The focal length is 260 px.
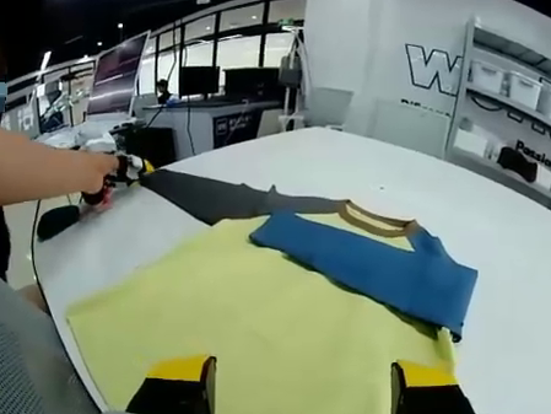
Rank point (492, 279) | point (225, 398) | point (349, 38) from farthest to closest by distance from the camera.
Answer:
point (349, 38), point (492, 279), point (225, 398)

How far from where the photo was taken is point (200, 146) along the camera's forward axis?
7.367 feet

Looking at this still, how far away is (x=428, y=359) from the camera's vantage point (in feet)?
0.573

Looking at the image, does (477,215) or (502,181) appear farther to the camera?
(502,181)

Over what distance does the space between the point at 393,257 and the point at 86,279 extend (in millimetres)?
397

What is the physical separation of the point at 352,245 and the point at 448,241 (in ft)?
0.616

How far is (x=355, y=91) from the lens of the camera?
2298 millimetres

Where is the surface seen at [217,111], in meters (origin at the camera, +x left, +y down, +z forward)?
(0.501, -0.837, 2.105)

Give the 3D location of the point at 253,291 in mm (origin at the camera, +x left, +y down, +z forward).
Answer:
(23, 86, 256)

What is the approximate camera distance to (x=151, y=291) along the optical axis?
246 mm

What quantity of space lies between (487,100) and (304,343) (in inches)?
108.98

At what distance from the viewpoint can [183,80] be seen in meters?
2.477

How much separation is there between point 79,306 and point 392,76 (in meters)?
2.850

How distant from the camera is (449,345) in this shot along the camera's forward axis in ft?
0.571

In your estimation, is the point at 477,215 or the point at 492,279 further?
the point at 477,215

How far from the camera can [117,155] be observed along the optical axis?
0.379 m

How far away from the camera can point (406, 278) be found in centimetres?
26.7
